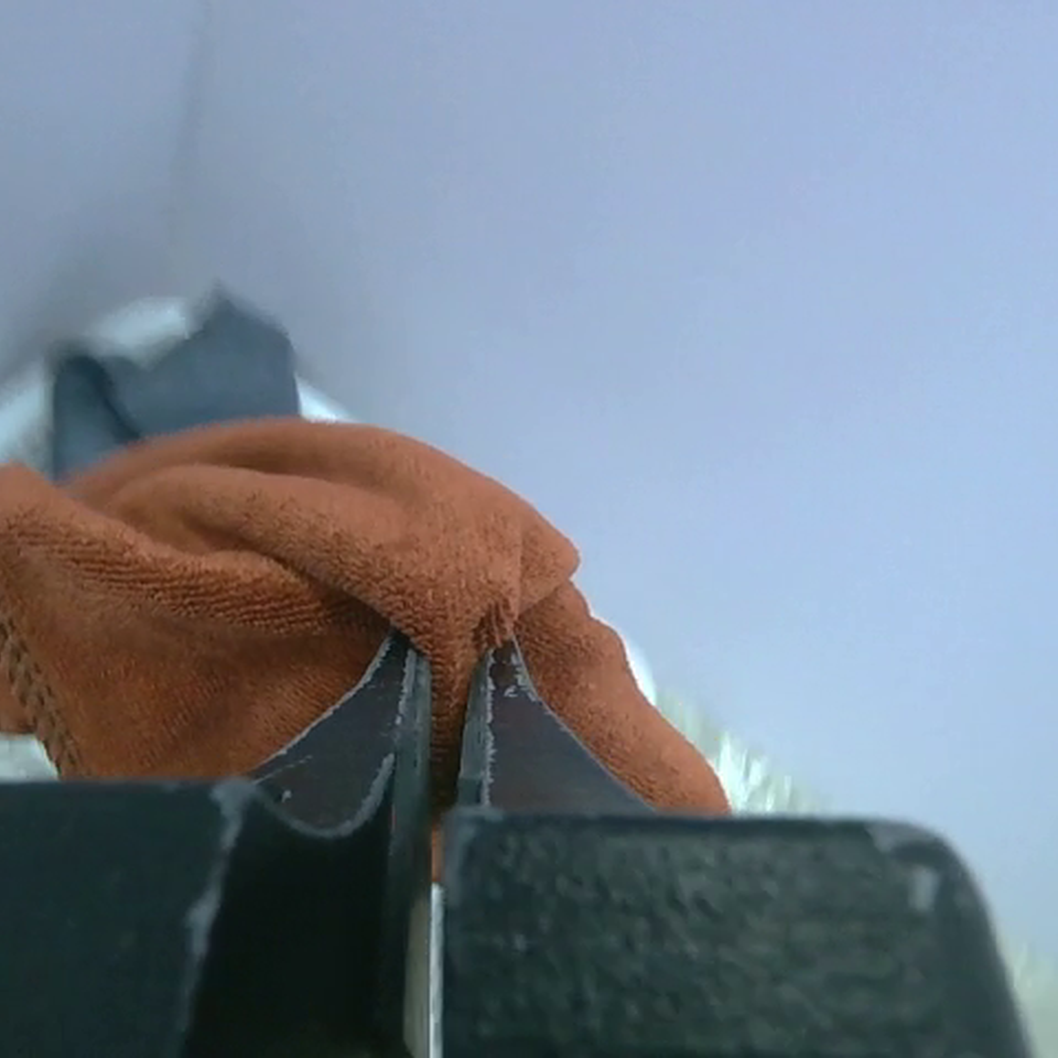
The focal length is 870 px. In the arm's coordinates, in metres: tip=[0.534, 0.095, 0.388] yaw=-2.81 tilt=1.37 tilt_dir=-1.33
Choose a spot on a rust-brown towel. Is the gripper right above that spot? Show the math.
Rust-brown towel: at (177, 607)
Where the gripper would land: (465, 637)
Error right in the picture ≈ -0.047 m
Error up in the picture ≈ -0.005 m (measured in the arm's xy plane; from this camera angle, the point appears above the landing spot)
Picture right, in the arm's axes = (cos(yaw), sin(yaw)) = (cos(-2.81), sin(-2.81)) = (-0.946, -0.326)
Picture up, in the arm's axes = (-sin(yaw), cos(yaw)) = (0.326, -0.946)
Move = error right · picture right + error up · picture up = -0.047 · (-0.946, -0.326) + (-0.005) · (0.326, -0.946) = (0.043, 0.020) m
New position = tip + move = (0.534, 0.095) + (0.043, 0.020) = (0.577, 0.115) m
Distance to move = √(0.043² + 0.020²) = 0.047 m
Lined up (within 0.02 m)? 0.047 ≥ 0.02, so no
